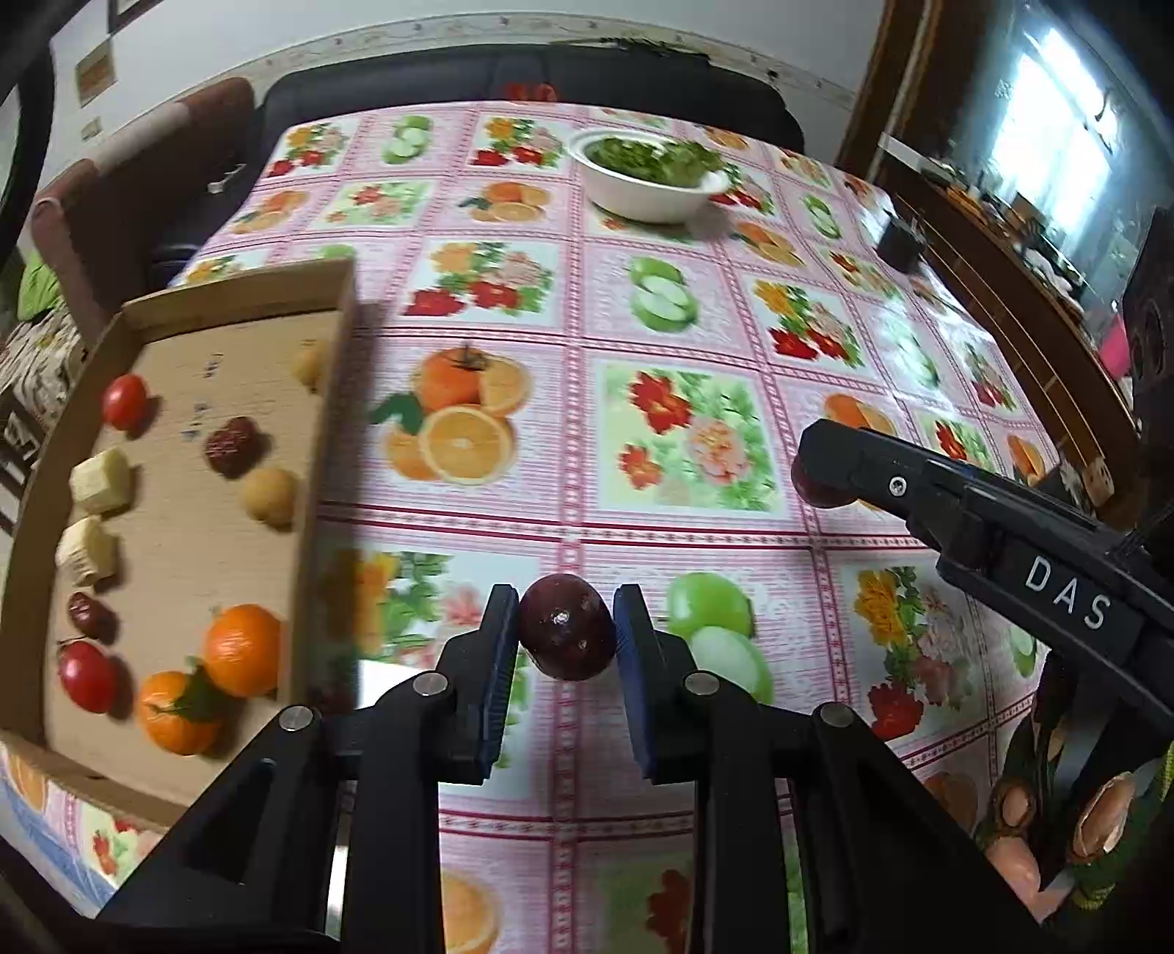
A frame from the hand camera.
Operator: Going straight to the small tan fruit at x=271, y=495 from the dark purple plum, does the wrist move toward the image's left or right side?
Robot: left
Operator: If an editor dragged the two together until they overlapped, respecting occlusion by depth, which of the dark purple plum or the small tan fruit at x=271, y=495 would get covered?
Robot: the small tan fruit
